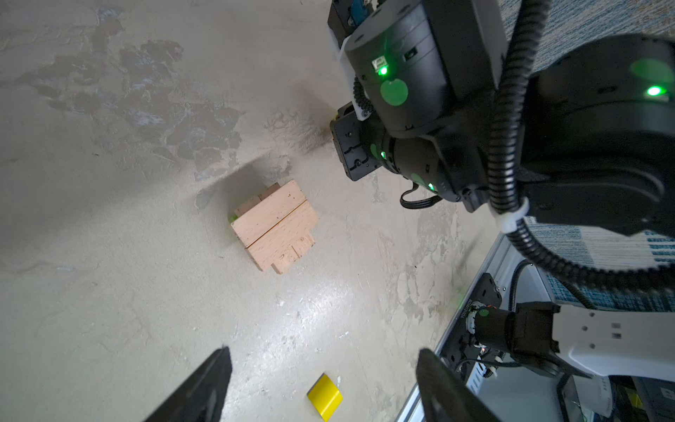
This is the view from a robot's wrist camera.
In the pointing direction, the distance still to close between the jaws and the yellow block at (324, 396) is 3.5 in.
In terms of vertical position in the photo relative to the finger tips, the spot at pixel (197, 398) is further down.
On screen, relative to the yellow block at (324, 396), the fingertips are higher.
